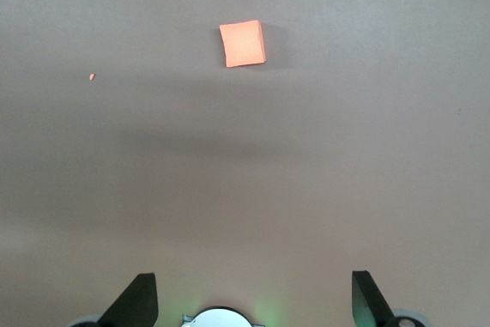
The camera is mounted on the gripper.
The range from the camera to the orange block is 20.5 in.
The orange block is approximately 2.5 in in width.
